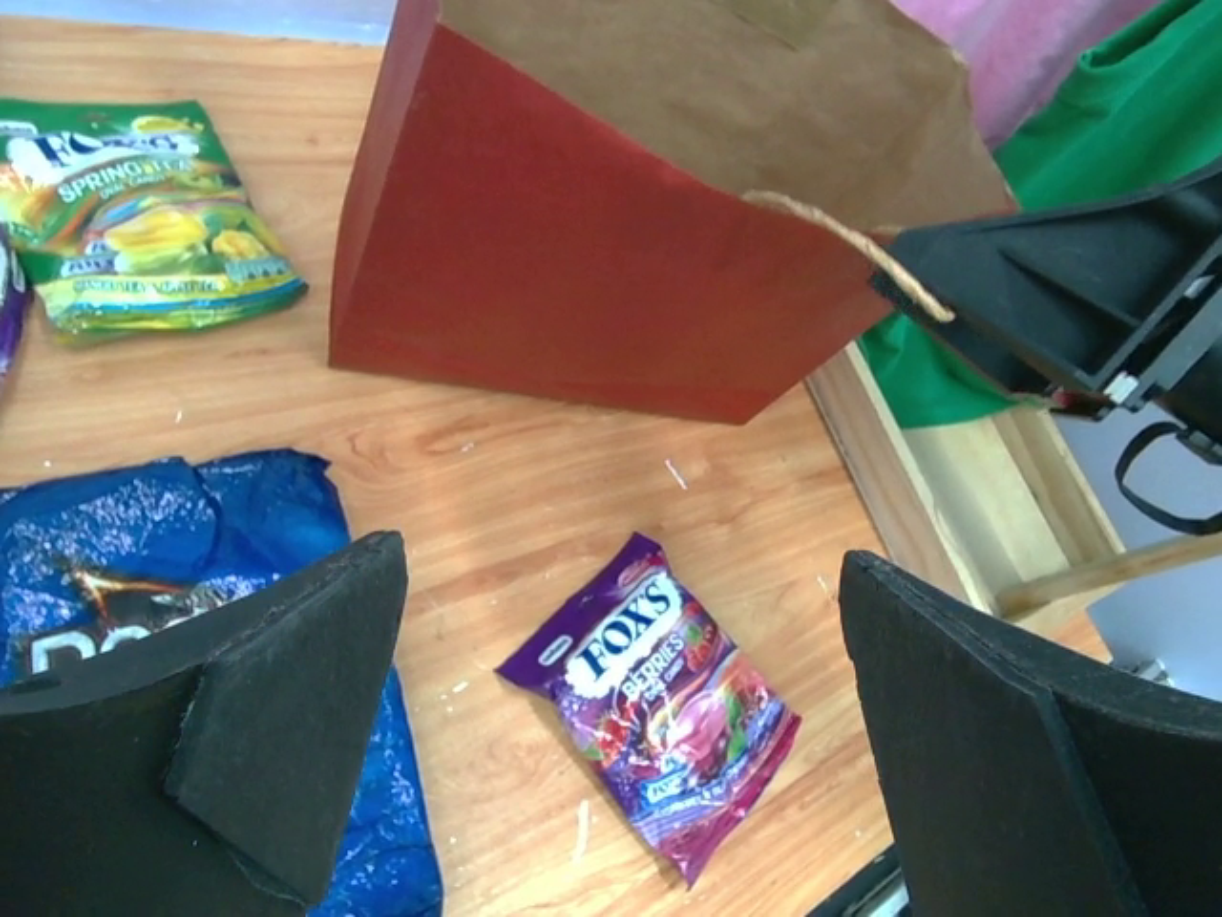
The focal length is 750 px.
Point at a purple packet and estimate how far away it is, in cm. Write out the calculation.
Location: (663, 705)
Edge pixels: (569, 598), (751, 806)
Size in the image = √((751 − 569)² + (806 − 598)²) = 276 px
True size ≈ 17.2 cm
Depth = focal length × true size / size in the image = 750 × 17.2 / 276 = 46.7 cm
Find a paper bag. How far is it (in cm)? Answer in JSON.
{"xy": [554, 237], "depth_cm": 35.4}
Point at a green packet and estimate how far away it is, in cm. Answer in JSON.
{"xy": [138, 230], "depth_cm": 41.4}
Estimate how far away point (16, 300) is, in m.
0.384
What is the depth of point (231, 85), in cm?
51.7
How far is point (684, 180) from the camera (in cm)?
32.3
